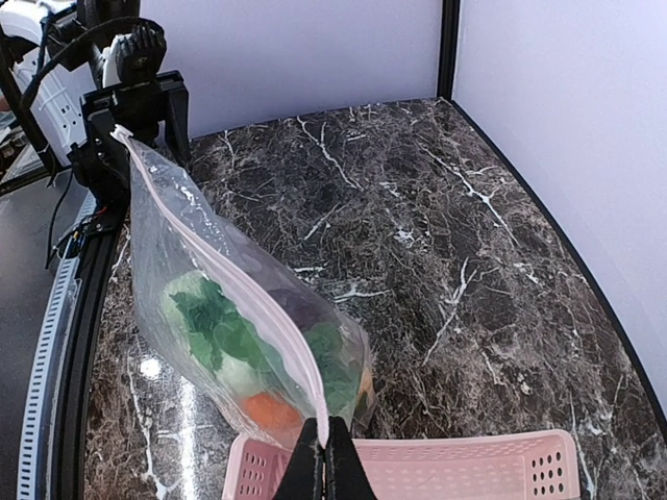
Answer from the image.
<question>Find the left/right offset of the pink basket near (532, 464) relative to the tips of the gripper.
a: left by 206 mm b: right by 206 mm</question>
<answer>b</answer>
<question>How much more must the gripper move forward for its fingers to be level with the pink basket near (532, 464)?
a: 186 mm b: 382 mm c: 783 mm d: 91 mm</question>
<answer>d</answer>
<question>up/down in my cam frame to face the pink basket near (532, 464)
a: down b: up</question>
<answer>a</answer>
